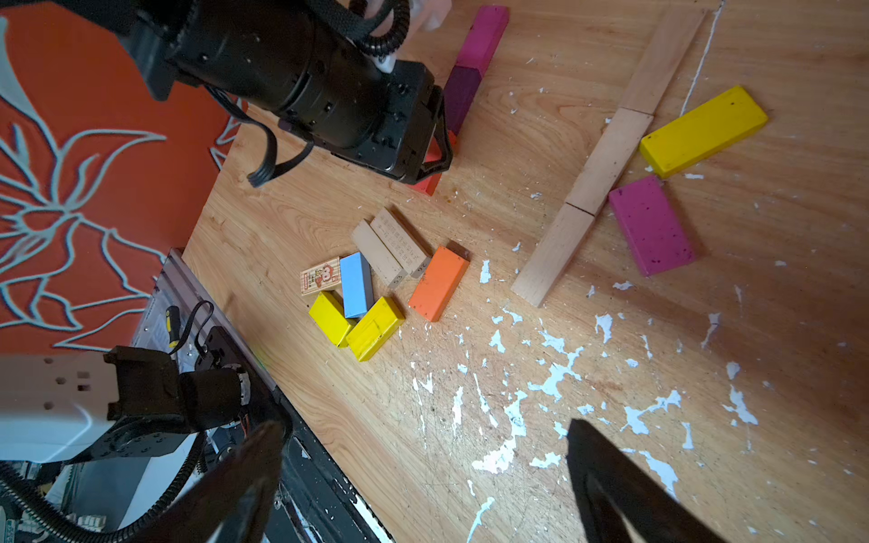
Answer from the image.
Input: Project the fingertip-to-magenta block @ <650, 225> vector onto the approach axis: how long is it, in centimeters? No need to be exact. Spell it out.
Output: Thirteen centimetres
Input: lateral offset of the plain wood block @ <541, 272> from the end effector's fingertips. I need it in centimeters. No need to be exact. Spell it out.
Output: Nine centimetres to the right
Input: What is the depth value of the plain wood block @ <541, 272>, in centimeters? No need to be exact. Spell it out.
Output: Twenty-three centimetres
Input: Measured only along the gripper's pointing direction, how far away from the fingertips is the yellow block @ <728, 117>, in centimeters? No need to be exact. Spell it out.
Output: Sixteen centimetres
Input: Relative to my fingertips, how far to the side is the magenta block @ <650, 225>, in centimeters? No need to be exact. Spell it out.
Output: Fifteen centimetres to the right
